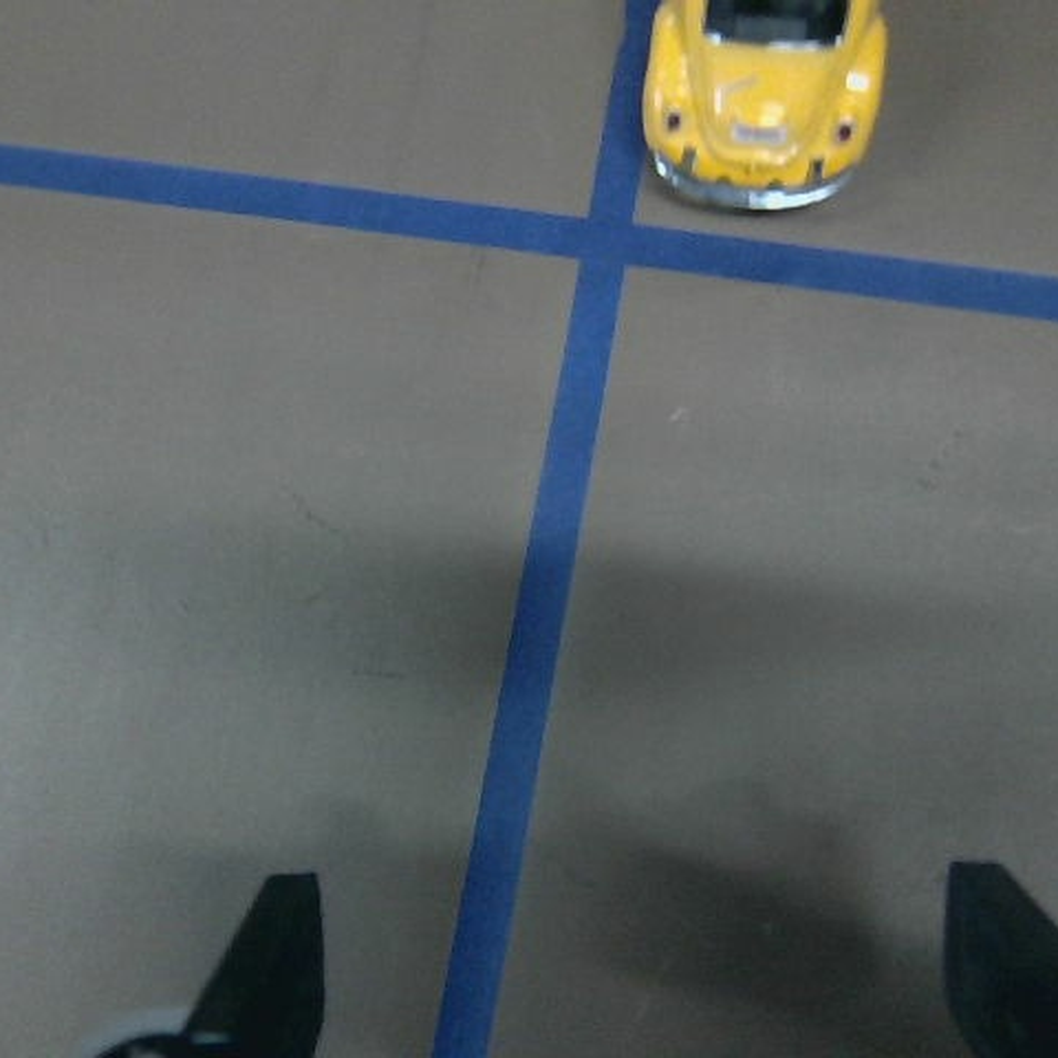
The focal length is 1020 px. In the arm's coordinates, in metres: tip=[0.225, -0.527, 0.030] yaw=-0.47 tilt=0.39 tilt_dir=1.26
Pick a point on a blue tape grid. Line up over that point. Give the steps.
Blue tape grid: at (600, 241)
Spot straight below the gripper: (625, 884)
Error right in the picture: about 0.000 m
Error up in the picture: about 0.136 m
Picture right, in the arm's axes = (cos(yaw), sin(yaw)) = (cos(-0.47), sin(-0.47)) = (0.892, -0.453)
Picture up, in the arm's axes = (-sin(yaw), cos(yaw)) = (0.453, 0.892)
Move = error right * picture right + error up * picture up = 0.000 * (0.892, -0.453) + 0.136 * (0.453, 0.892) = (0.062, 0.121) m
Target = tip + move = (0.225, -0.527) + (0.062, 0.121) = (0.287, -0.406) m
Distance to move = sqrt(0.062^2 + 0.121^2) = 0.136 m
Lined up before the move (within 0.02 m)? 0.136 >= 0.02, so no
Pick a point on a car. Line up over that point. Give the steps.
Car: at (763, 89)
Spot straight below the gripper: (625, 884)
Error right in the picture: about 0.033 m
Error up in the picture: about 0.150 m
Picture right, in the arm's axes = (cos(yaw), sin(yaw)) = (cos(-0.47), sin(-0.47)) = (0.892, -0.453)
Picture up, in the arm's axes = (-sin(yaw), cos(yaw)) = (0.453, 0.892)
Move = error right * picture right + error up * picture up = 0.033 * (0.892, -0.453) + 0.150 * (0.453, 0.892) = (0.097, 0.119) m
Target = tip + move = (0.225, -0.527) + (0.097, 0.119) = (0.322, -0.408) m
Distance to move = sqrt(0.097^2 + 0.119^2) = 0.154 m
Lined up before the move (within 0.02 m)? 0.154 >= 0.02, so no
